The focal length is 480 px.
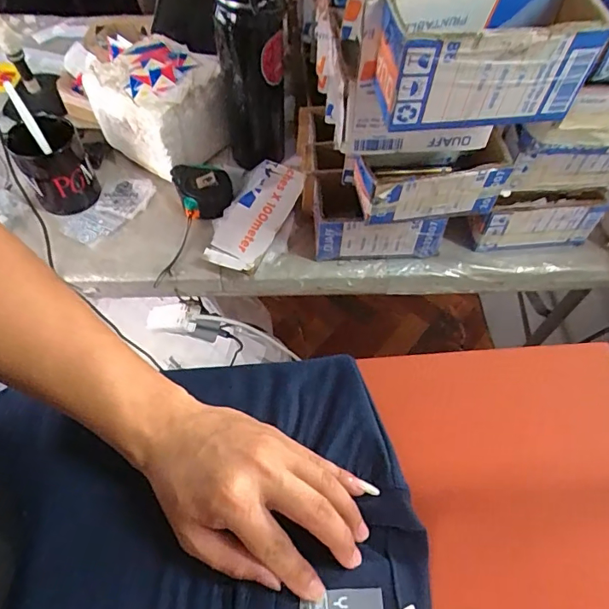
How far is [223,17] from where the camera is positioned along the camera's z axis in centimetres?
55.1

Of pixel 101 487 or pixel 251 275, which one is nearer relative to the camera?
pixel 101 487

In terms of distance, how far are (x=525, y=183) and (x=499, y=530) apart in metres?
0.41

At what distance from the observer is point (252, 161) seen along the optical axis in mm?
754

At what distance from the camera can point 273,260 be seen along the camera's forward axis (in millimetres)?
613

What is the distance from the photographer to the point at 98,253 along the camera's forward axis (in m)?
0.62

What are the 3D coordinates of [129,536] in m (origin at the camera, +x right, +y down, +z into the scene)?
(-0.119, 0.158, 0.321)

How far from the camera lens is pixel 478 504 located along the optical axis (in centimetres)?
33.5

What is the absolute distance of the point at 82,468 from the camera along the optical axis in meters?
0.35

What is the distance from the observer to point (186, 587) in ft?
0.98

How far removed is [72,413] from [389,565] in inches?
9.05

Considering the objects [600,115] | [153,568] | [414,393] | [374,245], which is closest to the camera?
[153,568]

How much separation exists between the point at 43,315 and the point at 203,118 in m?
0.47

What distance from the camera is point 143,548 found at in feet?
1.04

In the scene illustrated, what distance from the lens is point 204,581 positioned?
298 mm

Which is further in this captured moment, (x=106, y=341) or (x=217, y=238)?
(x=217, y=238)

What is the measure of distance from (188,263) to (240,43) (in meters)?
0.26

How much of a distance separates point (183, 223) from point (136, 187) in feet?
0.33

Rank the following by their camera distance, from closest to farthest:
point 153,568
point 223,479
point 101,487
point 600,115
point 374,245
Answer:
point 223,479 < point 153,568 < point 101,487 < point 600,115 < point 374,245

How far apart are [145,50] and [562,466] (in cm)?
70.6

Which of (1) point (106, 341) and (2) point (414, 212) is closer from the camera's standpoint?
(1) point (106, 341)

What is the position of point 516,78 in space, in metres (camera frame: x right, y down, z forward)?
(0.154, -0.163, 0.348)

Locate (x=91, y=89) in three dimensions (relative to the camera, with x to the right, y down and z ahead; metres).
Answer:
(-0.289, -0.292, 0.663)
